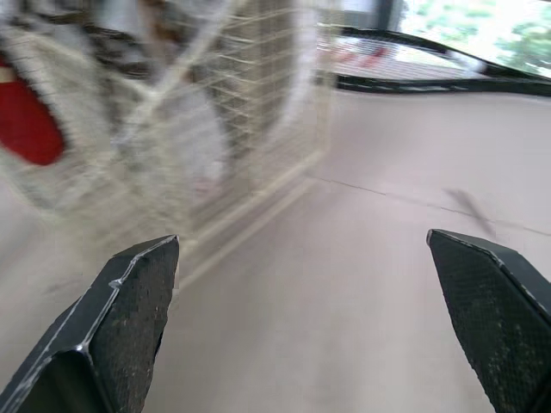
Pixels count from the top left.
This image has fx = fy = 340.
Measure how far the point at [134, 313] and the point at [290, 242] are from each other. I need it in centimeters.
roughly 20.4 cm
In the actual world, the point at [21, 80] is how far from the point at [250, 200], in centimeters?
approx 18.9 cm
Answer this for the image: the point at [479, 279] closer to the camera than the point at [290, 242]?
yes
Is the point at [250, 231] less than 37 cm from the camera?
yes
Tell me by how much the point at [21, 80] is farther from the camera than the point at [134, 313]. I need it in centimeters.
The point at [21, 80] is 16.3 cm farther back.
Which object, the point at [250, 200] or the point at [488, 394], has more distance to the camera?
The point at [250, 200] is further.
